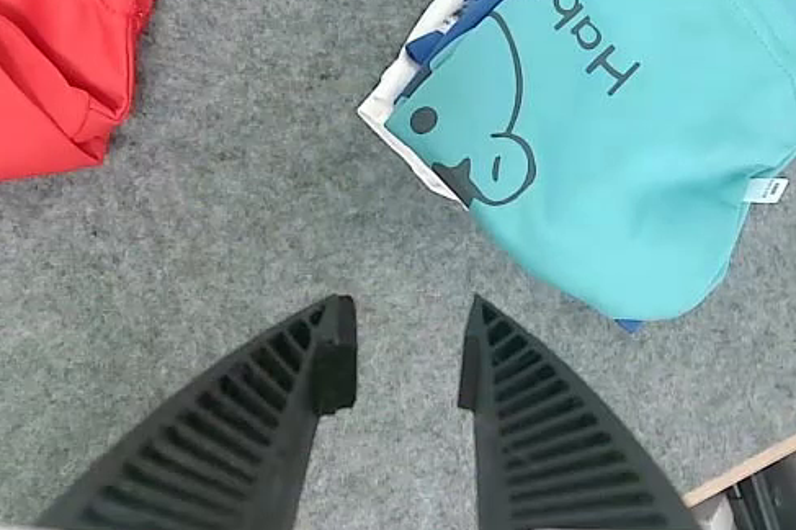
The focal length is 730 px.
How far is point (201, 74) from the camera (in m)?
0.299
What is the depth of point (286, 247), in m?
0.304
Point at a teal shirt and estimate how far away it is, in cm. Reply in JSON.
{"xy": [654, 149], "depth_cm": 30.0}
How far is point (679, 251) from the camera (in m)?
0.295
